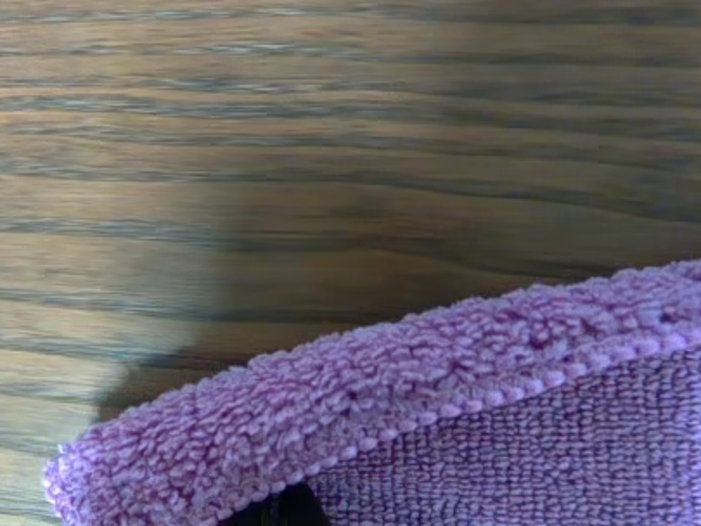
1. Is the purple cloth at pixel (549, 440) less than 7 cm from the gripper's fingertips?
yes
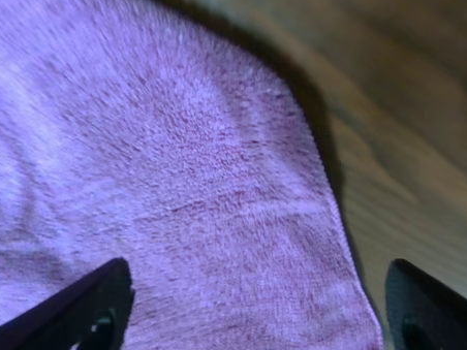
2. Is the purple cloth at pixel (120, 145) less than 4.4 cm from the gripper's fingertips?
no
